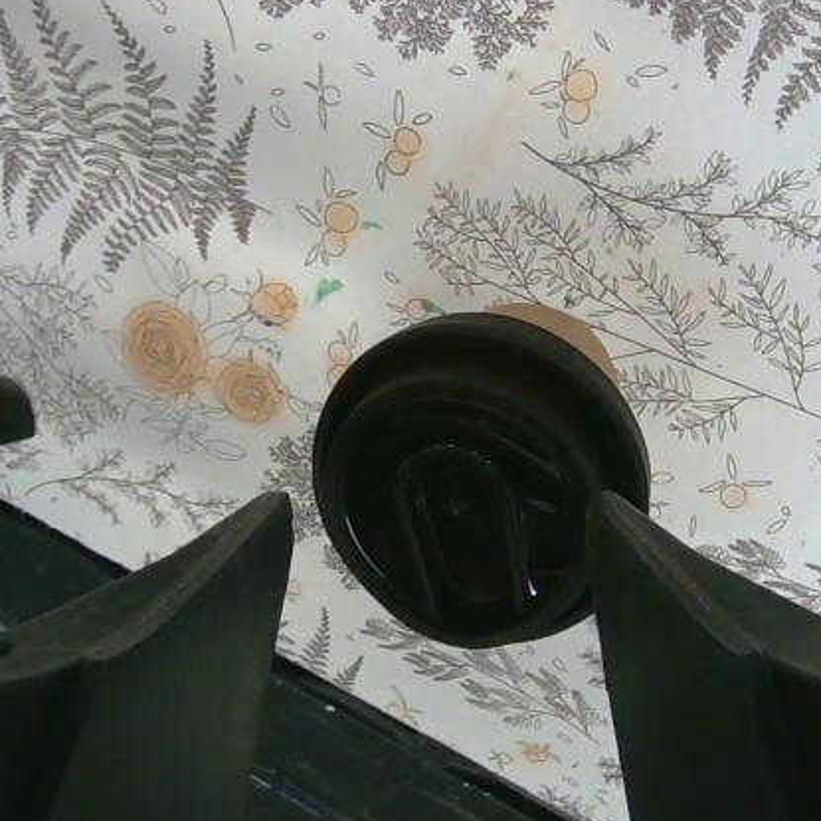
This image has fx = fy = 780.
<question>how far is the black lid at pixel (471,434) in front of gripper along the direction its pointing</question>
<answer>About 1.1 inches</answer>
